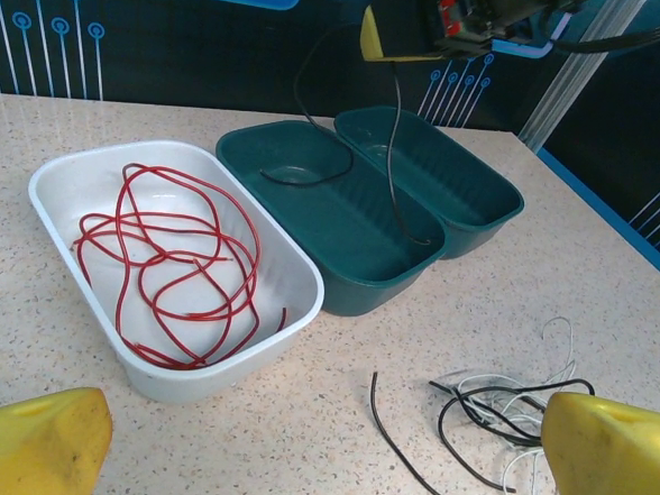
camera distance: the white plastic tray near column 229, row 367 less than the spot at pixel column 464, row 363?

Yes

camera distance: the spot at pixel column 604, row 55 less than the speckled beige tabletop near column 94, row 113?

No

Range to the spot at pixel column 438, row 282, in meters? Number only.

0.491

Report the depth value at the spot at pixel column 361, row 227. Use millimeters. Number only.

515

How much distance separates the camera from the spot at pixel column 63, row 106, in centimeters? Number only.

52.5

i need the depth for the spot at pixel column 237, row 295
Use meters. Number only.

0.385

